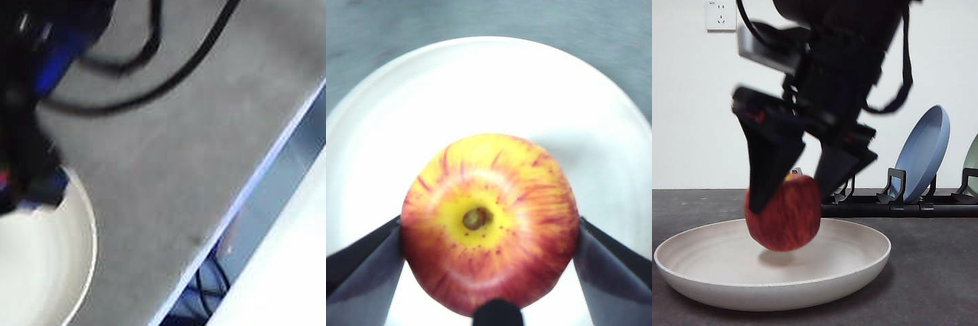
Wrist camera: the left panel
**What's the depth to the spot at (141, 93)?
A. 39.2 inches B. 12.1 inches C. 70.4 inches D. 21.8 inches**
D. 21.8 inches

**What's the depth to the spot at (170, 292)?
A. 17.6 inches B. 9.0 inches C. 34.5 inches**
A. 17.6 inches

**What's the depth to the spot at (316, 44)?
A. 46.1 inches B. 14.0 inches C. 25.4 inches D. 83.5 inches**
C. 25.4 inches

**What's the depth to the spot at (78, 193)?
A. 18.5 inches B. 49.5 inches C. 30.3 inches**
A. 18.5 inches

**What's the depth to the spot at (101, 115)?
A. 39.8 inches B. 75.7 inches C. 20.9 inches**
C. 20.9 inches

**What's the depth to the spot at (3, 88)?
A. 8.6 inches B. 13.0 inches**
B. 13.0 inches

